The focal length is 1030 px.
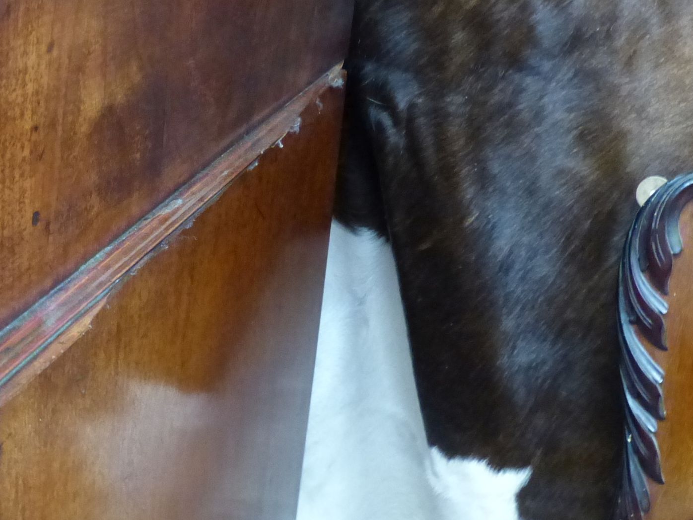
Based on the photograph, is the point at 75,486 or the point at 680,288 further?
the point at 680,288

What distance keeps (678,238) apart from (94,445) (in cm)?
36

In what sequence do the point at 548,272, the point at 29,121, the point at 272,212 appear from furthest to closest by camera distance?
the point at 548,272 → the point at 272,212 → the point at 29,121

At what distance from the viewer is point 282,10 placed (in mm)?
532

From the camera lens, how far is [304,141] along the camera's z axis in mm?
627

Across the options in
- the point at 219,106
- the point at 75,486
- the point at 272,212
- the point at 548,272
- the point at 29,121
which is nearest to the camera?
the point at 29,121

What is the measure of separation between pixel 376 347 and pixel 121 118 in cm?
48

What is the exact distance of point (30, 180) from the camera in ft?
1.01

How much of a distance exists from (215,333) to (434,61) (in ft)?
0.91

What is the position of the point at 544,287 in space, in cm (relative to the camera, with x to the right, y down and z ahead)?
(13, 2, 71)

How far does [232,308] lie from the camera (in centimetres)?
54

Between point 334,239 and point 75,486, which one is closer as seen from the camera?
point 75,486

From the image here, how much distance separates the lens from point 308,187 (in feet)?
2.19

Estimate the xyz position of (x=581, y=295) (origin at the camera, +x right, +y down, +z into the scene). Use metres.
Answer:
(0.15, 0.02, 0.70)

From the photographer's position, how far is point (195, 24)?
0.41 m

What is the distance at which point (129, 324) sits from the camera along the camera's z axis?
0.40 meters

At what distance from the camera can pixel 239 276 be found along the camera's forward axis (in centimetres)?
54

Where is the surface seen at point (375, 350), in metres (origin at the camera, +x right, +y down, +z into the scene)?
(0.02, 0.07, 0.82)

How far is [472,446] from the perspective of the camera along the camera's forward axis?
764mm

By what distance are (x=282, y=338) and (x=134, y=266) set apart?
29 cm

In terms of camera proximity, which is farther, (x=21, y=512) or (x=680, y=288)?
(x=680, y=288)

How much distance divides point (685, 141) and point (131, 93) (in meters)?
0.41

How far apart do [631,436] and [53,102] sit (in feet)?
1.47
